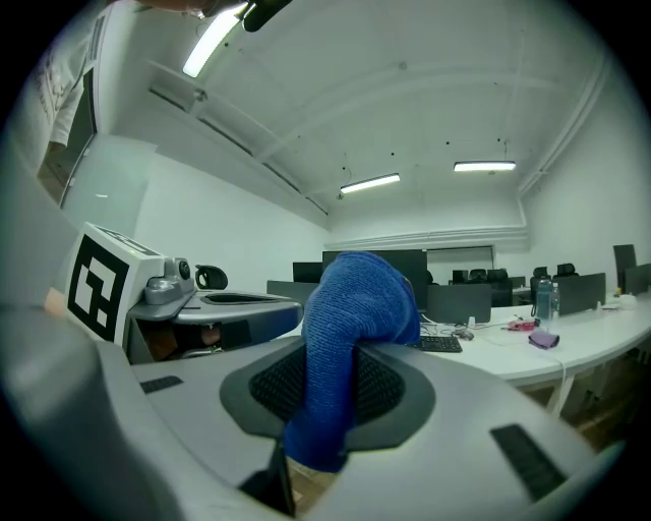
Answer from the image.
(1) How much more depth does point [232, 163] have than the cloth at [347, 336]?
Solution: 218 cm.
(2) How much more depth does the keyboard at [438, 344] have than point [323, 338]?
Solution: 43 cm.
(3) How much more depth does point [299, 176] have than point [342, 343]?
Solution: 339 cm.
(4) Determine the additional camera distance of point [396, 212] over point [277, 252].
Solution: 62 cm.
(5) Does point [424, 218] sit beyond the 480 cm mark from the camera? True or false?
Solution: False.
